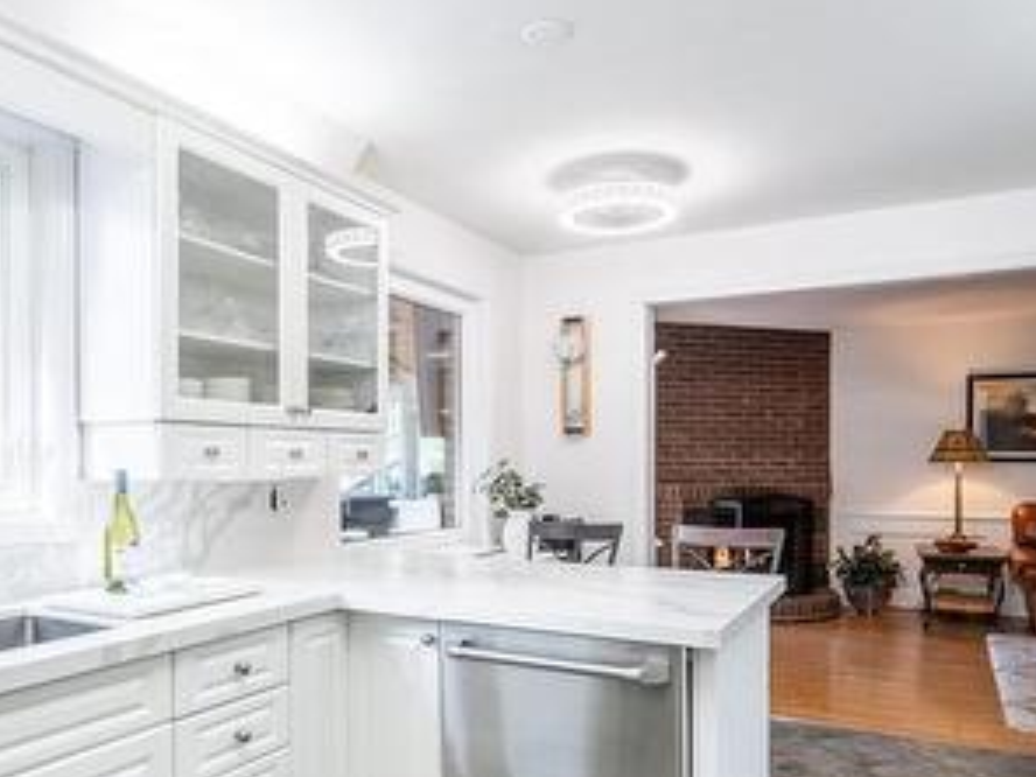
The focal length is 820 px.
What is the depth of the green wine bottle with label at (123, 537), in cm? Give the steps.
Edges: (125, 469), (115, 591)
True size ≈ 30.9 cm
Apparent size = √((125 − 115)² + (591 − 469)²) = 122 px
Distance from the camera = focal length × true size ÷ apparent size = 820 × 30.9 ÷ 122 = 207.7 cm
